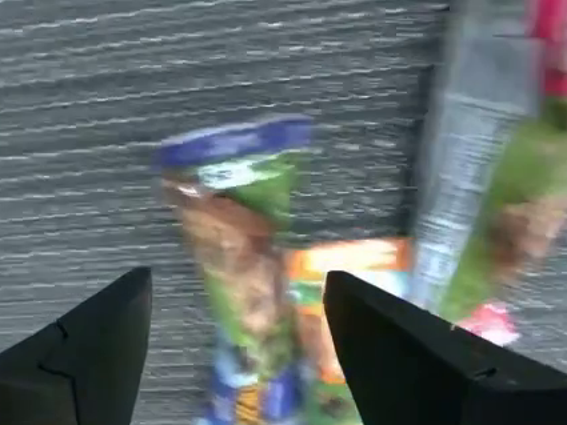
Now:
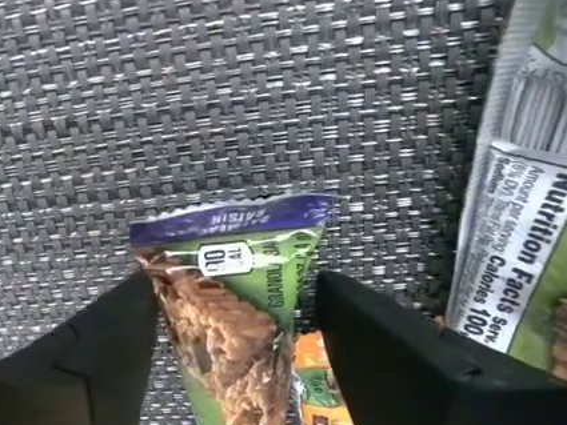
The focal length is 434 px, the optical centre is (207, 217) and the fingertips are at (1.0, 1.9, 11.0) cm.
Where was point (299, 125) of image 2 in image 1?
[289, 60]
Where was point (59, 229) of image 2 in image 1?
[102, 164]
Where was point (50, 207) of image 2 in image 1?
[91, 144]
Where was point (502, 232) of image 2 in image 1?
[455, 161]
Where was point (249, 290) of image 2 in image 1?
[250, 199]
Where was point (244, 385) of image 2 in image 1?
[251, 276]
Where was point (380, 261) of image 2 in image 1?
[353, 177]
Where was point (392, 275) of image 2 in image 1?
[362, 187]
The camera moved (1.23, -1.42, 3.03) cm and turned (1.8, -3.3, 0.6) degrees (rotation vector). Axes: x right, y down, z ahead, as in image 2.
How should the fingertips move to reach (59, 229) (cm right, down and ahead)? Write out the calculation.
Match in image 1: (102, 164)
Lens distortion: small
With the camera's turn undone = (102, 164) rotated by (-1.8, 3.3, -0.6) degrees = (128, 179)
Disparity in x = 128 - 59 = 69 px
Pixels from centre = 128 - 207 = -79 px
Depth = (focal length * move right - pixels from centre * move ahead) / disparity = (434 * 1.23 - (-79) * 3.03) / 69 = (533.82 - (-239.37)) / 69 = 773.19 / 69 = 11.2 cm
Right of the camera = (x - centre x) * depth / focal length = (59 - 207) * 11.2 / 434 = -3.8 cm
Down from the camera = (y - centre y) * depth / focal length = (229 - 217) * 11.2 / 434 = 0.3 cm
Offset = (right, down, depth) - fingertips = (-3.8, 0.3, 11.2) - (1.0, 1.9, 11.0) = (-4.8, -1.6, 0.2) cm
Between the fingers? maybe
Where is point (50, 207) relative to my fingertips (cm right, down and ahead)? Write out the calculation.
Match in image 1: (91, 144)
Lens distortion: small
With the camera's turn undone = (91, 144) rotated by (-1.8, 3.3, -0.6) degrees = (117, 160)
Disparity in x = 117 - 50 = 67 px
Pixels from centre = 117 - 207 = -90 px
Depth = (focal length * move right - pixels from centre * move ahead) / disparity = (434 * 1.23 - (-90) * 3.03) / 67 = (533.82 - (-272.7)) / 67 = 806.52 / 67 = 12.0 cm
Right of the camera = (x - centre x) * depth / focal length = (50 - 207) * 12.0 / 434 = -4.3 cm
Down from the camera = (y - centre y) * depth / focal length = (207 - 217) * 12.0 / 434 = -0.3 cm
Offset = (right, down, depth) - fingertips = (-4.3, -0.3, 12.0) - (1.0, 1.9, 11.0) = (-5.3, -2.2, 1.0) cm
Between the fingers? no
